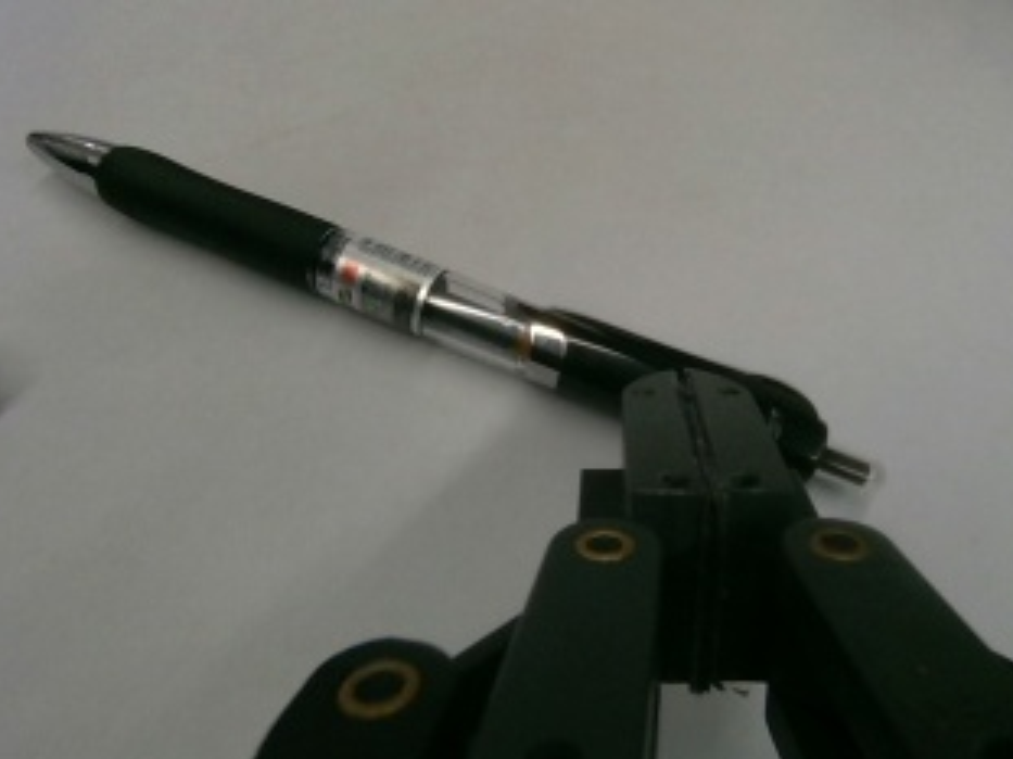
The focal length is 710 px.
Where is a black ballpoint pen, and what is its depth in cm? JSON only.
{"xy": [568, 350], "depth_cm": 11.1}
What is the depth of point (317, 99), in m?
0.141
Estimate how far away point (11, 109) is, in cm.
12.7
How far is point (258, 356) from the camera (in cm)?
11.3
